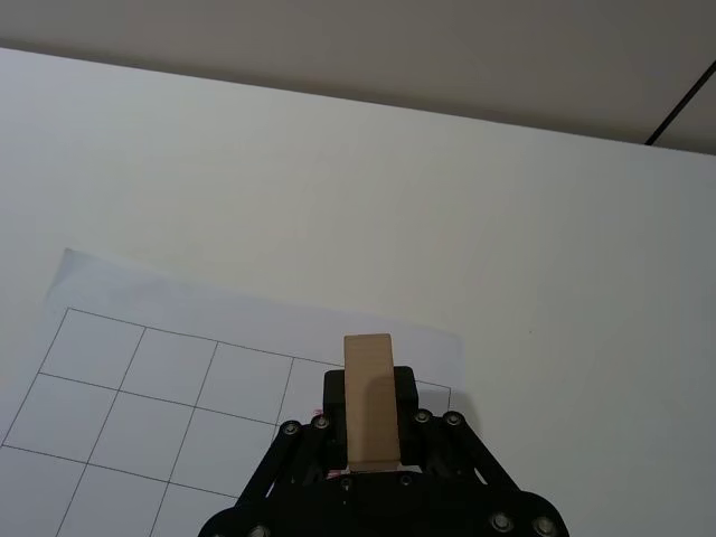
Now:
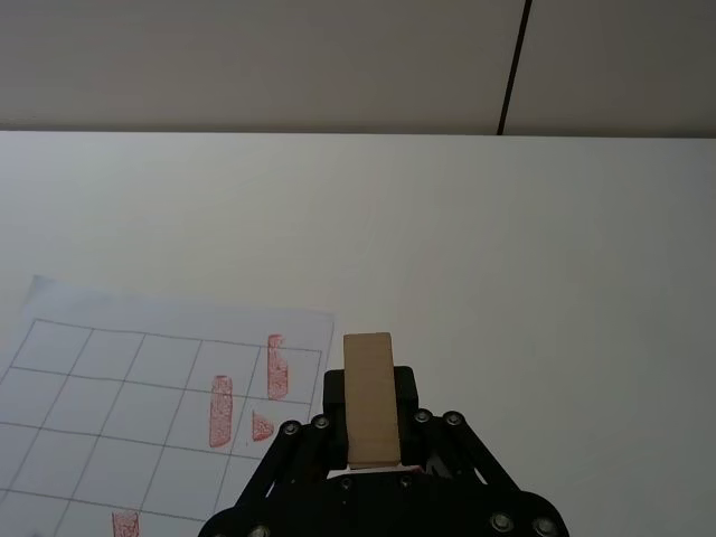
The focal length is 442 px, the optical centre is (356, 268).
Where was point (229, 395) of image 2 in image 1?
hidden
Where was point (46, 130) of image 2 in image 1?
[38, 53]
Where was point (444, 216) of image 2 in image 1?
[585, 256]
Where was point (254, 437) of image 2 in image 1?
out of view
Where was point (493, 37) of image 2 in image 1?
out of view
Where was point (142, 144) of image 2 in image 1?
[176, 96]
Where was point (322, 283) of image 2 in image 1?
[430, 337]
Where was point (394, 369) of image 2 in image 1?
on the gripper
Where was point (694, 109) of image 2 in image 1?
out of view
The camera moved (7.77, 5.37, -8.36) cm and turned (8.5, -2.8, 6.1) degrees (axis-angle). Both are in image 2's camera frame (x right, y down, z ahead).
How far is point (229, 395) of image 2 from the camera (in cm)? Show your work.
In image 1: hidden, so can't triangulate
Estimated depth ≈ 26.2 cm
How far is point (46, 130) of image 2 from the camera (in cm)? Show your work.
In image 1: (38, 53)
Lens distortion: small
With the camera's turn undone = (38, 53) rotated by (-8.5, 2.8, -6.1) degrees = (69, 165)
Parallax in y = 165 − 130 = 35 px
Pixels from centre = 165 − 268 = -103 px
Depth = (focal length × move down − pixels from centre × move ahead) ÷ parallax = (442 × 5.37 − (-103) × (-8.36)) ÷ 35 = (2373.54 − 861.08) ÷ 35 = 1512.46 ÷ 35 = 43.2 cm
